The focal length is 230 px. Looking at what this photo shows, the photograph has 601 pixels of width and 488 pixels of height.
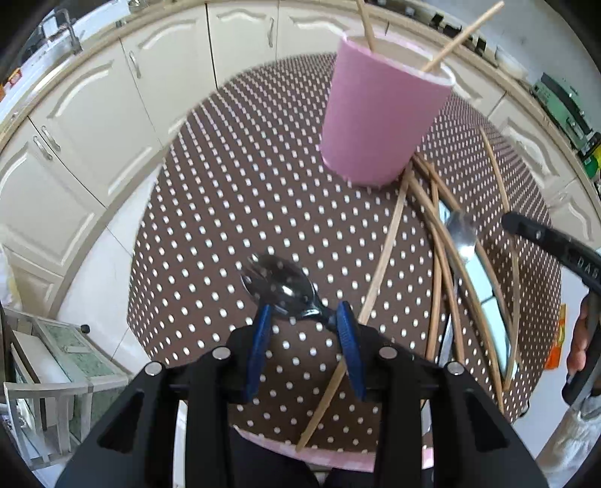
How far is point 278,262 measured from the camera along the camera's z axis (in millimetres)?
150

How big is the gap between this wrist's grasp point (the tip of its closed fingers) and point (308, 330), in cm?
1.8

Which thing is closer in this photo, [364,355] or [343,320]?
[364,355]

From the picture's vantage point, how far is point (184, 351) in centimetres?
12.5

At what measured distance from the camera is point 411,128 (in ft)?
0.405

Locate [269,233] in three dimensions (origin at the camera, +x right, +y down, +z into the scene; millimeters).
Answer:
(-23, -12, 160)

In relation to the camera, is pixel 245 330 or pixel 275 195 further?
pixel 275 195

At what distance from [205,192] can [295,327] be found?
0.121 metres

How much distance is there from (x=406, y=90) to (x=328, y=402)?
0.625ft

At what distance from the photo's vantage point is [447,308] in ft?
0.499

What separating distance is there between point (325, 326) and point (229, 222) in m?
0.097

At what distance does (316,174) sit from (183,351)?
0.542 feet

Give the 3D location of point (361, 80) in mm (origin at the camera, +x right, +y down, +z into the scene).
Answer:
(35, -100, 105)

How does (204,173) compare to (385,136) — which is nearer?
(385,136)

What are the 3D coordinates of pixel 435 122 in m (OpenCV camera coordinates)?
(0.182, -0.177, 0.242)

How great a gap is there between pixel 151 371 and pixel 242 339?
0.134ft

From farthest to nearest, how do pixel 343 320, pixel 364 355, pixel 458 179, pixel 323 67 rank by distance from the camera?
pixel 323 67, pixel 458 179, pixel 343 320, pixel 364 355

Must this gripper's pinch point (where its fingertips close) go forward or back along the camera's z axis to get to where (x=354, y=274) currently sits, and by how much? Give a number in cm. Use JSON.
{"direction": "forward", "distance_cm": 2.4}

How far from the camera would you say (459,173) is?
0.209 metres

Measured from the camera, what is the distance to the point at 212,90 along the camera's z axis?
98.8 centimetres

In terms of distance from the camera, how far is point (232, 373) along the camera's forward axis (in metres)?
0.070

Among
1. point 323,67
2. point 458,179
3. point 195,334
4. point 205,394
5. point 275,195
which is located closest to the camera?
point 205,394

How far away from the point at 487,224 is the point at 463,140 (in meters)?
0.139

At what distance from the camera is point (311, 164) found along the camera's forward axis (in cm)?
18.6

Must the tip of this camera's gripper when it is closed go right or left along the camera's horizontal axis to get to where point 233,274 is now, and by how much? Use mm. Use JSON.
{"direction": "left", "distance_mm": 45}

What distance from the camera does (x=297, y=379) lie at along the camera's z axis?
0.418 feet

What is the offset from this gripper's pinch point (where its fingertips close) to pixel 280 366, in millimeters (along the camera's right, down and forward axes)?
(-14, 37, -1)
